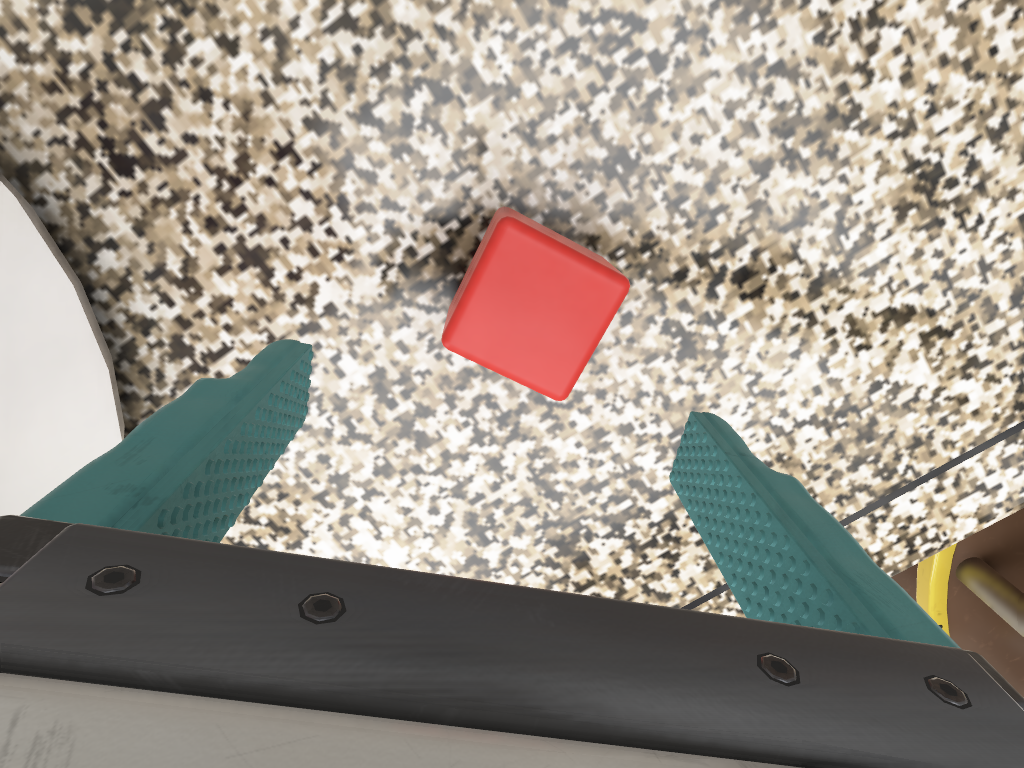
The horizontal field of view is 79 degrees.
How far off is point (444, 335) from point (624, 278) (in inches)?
2.50

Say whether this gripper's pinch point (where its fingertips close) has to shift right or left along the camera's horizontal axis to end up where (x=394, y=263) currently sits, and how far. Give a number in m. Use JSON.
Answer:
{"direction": "left", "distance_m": 0.044}

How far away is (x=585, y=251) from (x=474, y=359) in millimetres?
57

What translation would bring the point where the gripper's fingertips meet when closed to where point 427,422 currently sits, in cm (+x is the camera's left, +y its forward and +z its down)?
(3.4, 9.1, 0.8)

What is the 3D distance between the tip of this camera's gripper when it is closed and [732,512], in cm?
7.0

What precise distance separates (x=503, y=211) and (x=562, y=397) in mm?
69

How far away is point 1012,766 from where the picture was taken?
6.3 cm

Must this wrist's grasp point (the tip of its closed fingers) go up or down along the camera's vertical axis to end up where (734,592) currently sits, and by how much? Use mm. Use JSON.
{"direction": "down", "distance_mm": 38}

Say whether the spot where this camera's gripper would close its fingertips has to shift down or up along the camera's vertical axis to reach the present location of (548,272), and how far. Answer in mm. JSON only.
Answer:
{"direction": "up", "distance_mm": 46}

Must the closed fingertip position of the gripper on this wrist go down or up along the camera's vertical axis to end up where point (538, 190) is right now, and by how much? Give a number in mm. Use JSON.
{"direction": "up", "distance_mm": 85}

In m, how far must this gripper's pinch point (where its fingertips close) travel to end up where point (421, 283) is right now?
0.092

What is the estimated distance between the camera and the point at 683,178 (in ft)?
0.804

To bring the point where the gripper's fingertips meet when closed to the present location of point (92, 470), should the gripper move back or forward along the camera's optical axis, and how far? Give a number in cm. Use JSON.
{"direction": "back", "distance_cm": 8.8}

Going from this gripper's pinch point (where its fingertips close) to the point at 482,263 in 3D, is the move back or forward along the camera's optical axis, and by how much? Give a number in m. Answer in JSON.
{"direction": "forward", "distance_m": 0.019}

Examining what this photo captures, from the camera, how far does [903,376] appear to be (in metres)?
0.277

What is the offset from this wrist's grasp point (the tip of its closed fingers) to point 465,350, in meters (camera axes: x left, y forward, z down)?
(0.012, 0.028, -0.021)

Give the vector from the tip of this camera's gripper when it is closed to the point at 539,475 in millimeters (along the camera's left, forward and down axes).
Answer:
(-16, 102, 33)

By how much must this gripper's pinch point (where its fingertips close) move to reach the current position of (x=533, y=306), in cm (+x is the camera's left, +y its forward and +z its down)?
(-1.1, 2.4, -3.5)

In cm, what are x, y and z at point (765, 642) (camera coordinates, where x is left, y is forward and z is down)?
(-3.0, 7.4, 3.1)

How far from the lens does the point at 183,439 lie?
11.1cm
